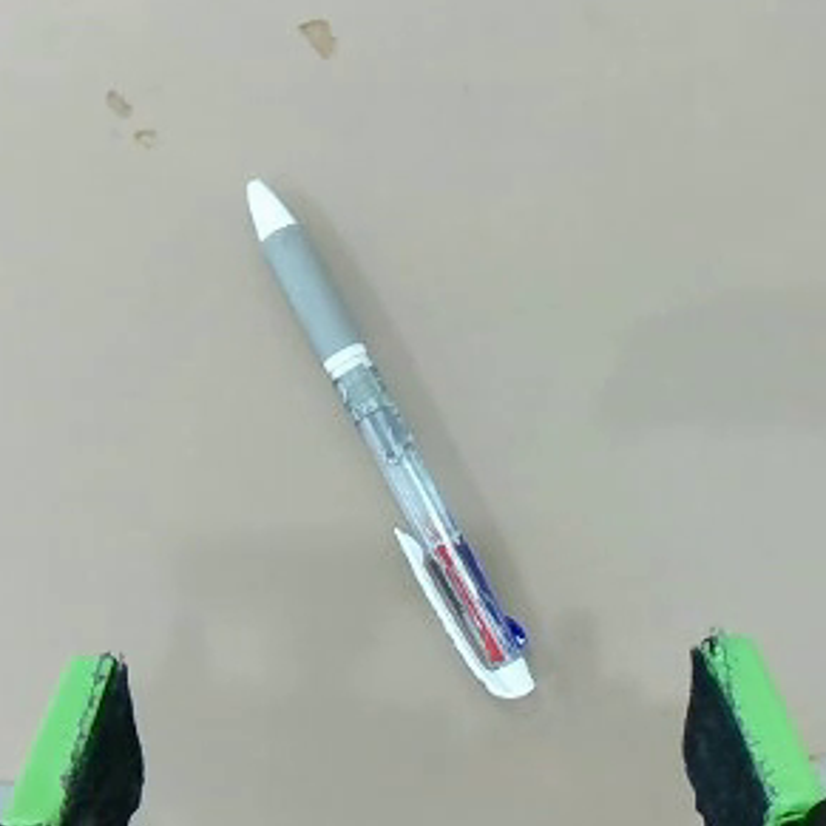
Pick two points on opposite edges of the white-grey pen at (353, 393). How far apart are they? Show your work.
True size ≈ 13.8 cm
Opposite edges: (247, 199), (520, 697)
Apparent size = √((520 − 247)² + (697 − 199)²) = 568 px
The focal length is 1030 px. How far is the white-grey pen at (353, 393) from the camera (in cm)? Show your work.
Distance = focal length × true size / apparent size = 1030 × 13.8 / 568 = 25.0 cm
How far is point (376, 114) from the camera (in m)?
0.26
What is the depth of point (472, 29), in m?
0.26
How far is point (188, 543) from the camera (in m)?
0.25
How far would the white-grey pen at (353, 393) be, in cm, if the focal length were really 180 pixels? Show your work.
Distance = focal length × true size / apparent size = 180 × 13.8 / 568 = 4.4 cm
